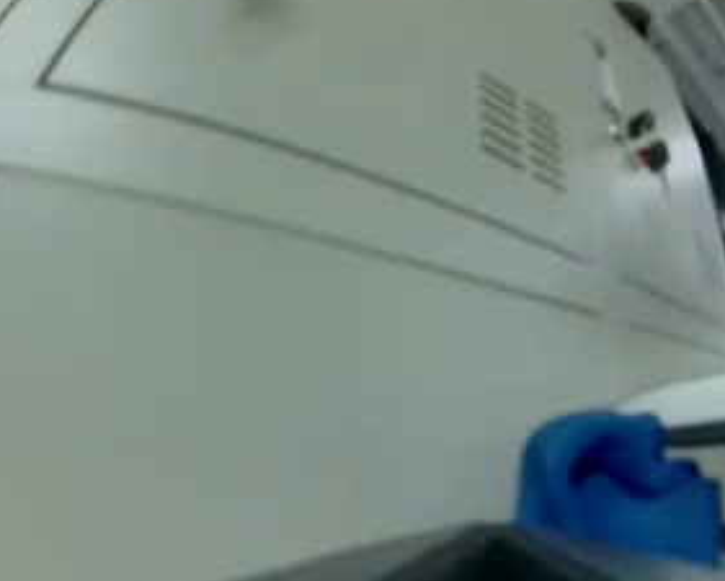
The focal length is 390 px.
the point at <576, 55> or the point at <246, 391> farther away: point at <576, 55>
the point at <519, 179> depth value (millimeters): 190
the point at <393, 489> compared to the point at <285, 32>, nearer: point at <393, 489>
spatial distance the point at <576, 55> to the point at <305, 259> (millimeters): 317
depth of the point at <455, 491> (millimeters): 124
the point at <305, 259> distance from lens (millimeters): 131
